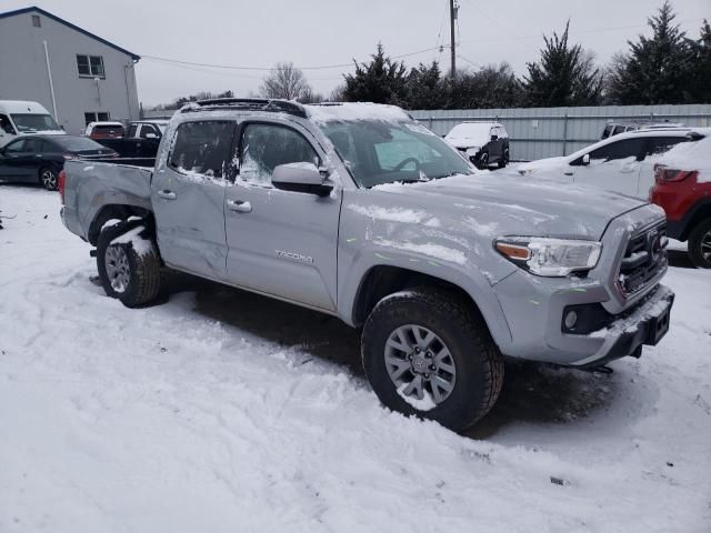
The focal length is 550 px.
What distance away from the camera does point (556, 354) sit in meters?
2.86

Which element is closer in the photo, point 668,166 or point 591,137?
point 668,166

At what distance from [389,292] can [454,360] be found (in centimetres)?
74

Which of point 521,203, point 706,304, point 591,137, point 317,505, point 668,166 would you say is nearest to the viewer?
point 317,505

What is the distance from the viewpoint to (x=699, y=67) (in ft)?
80.8

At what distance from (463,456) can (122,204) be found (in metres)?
4.14

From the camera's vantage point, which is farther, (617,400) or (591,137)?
(591,137)

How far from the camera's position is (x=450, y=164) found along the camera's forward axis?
429cm

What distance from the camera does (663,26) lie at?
2547 cm

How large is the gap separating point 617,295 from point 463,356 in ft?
2.84

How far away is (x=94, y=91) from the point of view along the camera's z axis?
3194 centimetres

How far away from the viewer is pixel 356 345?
4.67 m

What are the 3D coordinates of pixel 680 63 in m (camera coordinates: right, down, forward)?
(14.82, -9.25, 24.94)

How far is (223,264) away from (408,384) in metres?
1.90

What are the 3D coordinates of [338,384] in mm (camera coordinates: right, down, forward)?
(-121, 835, 3857)

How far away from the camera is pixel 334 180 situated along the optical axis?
3.62 meters

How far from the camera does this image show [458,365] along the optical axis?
3.07 m

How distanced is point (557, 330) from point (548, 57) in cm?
2716

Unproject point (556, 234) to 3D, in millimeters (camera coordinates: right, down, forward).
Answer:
(1043, -165, 2844)

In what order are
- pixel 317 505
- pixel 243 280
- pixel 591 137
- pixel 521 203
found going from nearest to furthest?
pixel 317 505 → pixel 521 203 → pixel 243 280 → pixel 591 137

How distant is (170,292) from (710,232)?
21.0 ft

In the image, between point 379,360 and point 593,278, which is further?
point 379,360

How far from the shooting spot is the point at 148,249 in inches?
206
